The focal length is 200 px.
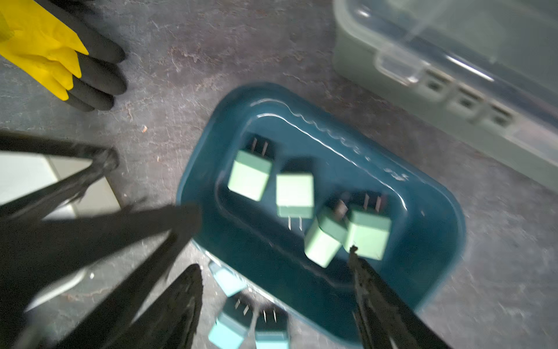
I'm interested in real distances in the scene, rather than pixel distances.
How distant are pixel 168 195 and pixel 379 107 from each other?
0.284 meters

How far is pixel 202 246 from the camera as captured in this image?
0.641 feet

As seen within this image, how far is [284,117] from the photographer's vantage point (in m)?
0.234

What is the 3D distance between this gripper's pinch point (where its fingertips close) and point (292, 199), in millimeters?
125

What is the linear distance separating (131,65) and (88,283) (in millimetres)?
296

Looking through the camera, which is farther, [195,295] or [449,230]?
[449,230]

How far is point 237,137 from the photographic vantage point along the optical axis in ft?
0.801

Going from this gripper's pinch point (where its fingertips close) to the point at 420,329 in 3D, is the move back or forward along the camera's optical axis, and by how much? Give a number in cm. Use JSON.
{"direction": "back", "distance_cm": 3.2}

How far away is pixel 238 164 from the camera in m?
0.220

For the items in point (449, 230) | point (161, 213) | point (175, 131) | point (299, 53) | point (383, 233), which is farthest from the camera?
point (175, 131)

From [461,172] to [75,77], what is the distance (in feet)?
1.541

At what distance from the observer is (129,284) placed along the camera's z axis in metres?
0.081

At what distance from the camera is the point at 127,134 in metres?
0.259

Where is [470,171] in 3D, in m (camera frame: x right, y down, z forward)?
(0.222, 0.000, 0.222)

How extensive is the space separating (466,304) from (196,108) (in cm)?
39.8

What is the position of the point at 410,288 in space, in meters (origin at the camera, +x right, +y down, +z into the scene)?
(0.134, 0.108, 0.192)

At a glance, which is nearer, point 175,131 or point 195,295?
point 195,295

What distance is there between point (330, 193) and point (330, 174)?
0.87 inches

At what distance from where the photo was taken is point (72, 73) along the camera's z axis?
0.236 m

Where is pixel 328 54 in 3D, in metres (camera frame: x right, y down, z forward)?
(0.062, -0.126, 0.227)

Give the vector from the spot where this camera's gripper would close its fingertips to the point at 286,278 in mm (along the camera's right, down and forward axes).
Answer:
(12, 61, 125)

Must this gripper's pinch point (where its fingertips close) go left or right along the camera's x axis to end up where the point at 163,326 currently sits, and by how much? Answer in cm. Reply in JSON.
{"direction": "left", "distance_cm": 4.2}

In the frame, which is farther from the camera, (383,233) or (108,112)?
(108,112)

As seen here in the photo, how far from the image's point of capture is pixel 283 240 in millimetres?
249

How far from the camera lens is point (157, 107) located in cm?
25.2

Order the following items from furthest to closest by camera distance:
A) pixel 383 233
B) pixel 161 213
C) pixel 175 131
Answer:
pixel 175 131 → pixel 383 233 → pixel 161 213

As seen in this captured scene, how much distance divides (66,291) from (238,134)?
341 millimetres
